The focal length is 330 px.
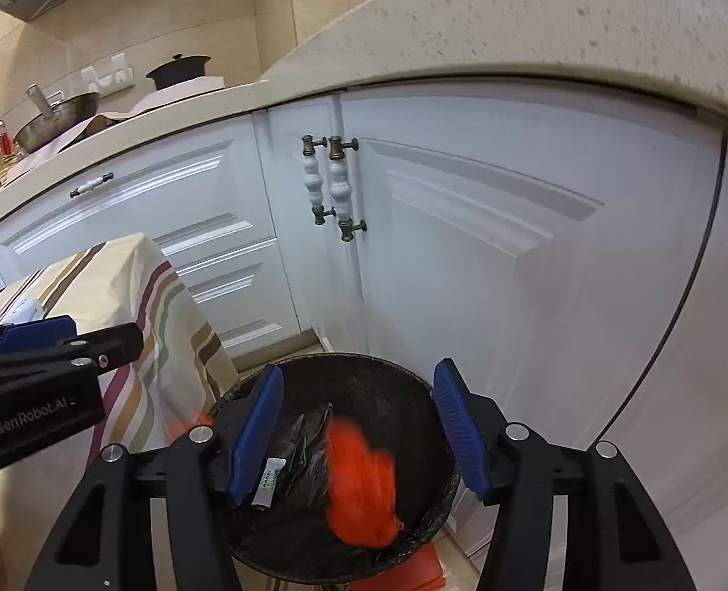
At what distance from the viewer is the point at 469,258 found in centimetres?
21.6

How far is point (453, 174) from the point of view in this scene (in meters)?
0.200

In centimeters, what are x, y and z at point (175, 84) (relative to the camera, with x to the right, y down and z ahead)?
(-52.1, -58.4, 64.0)

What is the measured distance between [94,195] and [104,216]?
57 millimetres

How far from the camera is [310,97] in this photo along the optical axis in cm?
35.7

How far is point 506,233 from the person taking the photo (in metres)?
0.177

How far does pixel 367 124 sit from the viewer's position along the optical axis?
27.1 centimetres

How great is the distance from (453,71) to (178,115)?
0.619 meters

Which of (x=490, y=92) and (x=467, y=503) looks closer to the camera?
(x=490, y=92)

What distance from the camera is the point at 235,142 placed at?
1.995 ft

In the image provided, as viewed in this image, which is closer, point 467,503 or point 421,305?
point 421,305

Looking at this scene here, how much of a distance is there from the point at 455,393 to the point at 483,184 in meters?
0.134

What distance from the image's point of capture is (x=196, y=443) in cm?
6.8

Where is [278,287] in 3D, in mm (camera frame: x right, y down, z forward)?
(-231, -20, 850)

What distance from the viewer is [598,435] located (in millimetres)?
144

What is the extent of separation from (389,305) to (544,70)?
30.5 cm

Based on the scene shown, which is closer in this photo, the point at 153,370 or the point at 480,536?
the point at 153,370
